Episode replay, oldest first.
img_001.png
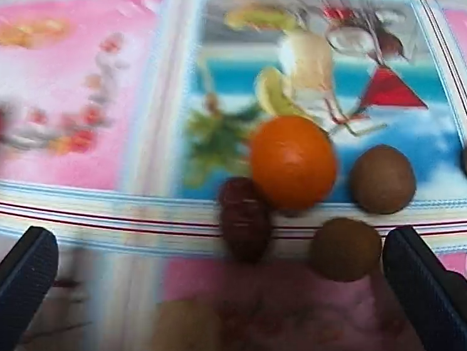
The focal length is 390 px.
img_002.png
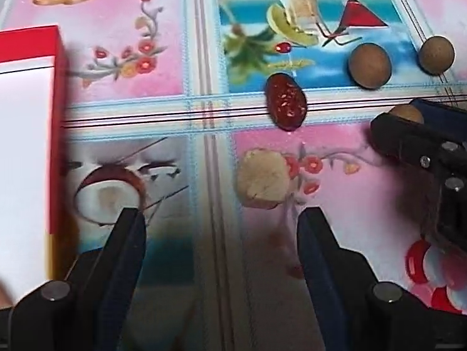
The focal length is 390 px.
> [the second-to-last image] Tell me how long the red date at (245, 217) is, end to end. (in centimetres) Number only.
2.8
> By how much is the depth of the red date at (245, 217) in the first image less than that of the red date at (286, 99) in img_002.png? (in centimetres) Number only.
5.9
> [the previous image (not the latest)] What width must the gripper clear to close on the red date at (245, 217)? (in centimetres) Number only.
1.7
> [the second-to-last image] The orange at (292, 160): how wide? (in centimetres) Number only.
2.8
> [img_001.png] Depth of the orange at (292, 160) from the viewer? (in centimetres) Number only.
11.6
